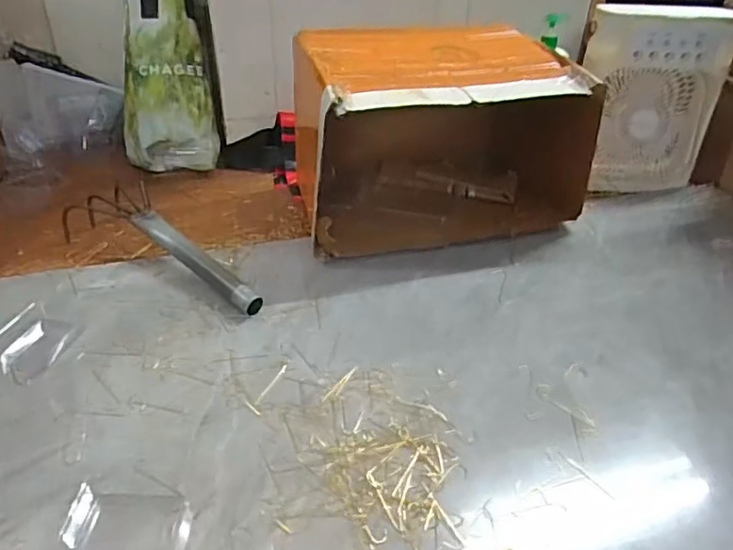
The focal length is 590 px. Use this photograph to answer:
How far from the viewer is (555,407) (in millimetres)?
545

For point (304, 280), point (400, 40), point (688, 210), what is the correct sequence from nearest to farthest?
point (304, 280), point (400, 40), point (688, 210)

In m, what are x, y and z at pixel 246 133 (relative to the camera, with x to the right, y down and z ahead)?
(-0.198, -0.234, 0.973)

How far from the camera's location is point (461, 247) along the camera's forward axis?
2.508ft

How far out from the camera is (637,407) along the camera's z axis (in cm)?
53.9

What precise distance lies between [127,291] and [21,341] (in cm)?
12.0

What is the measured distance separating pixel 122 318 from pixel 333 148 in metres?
0.419

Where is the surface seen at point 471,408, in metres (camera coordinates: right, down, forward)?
(0.095, 0.121, 0.536)

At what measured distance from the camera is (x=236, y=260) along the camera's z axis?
71.9 centimetres

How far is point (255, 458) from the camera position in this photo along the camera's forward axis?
1.583ft

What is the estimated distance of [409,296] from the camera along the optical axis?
0.671 meters

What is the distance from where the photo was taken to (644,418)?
52.7cm

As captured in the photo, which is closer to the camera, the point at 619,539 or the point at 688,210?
the point at 619,539

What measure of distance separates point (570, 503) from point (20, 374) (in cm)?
50.0

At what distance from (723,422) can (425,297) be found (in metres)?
0.309

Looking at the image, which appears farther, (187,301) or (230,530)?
(187,301)

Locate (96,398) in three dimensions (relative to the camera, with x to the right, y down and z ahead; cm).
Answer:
(-24.4, 11.2, 53.3)

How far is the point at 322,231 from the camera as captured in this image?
2.476ft

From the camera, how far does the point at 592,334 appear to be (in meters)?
0.625

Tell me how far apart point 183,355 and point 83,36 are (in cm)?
65.5

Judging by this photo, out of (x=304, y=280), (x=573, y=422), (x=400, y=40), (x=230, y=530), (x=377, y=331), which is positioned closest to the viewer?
(x=230, y=530)

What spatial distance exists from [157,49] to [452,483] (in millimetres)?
728

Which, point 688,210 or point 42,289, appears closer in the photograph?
point 42,289
